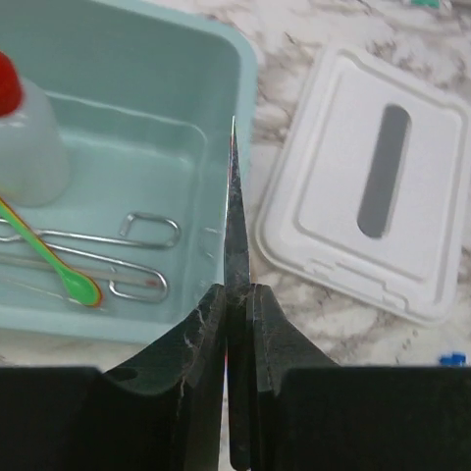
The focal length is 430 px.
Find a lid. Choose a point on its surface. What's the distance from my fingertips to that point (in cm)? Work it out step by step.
Where the fingertips would meet: pixel (241, 294), depth ≈ 14.9 cm
Lid: pixel (314, 196), depth ≈ 41.6 cm
Forward = object depth - fingertip depth = 41.6 - 14.9 = 26.7 cm
Right of the fingertips ≈ 5.9 cm
Down from the fingertips ≈ -6.2 cm
Distance = √(forward² + right² + down²) = √(26.7² + 5.9² + (-6.2)²) = 28.0 cm
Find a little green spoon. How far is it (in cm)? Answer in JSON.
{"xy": [42, 246], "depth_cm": 32.8}
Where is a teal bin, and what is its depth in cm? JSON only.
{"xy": [137, 137], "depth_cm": 38.2}
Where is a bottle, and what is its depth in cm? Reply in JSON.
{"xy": [10, 137], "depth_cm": 26.6}
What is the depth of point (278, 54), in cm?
47.8
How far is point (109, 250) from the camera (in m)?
0.36
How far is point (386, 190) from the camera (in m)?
0.44
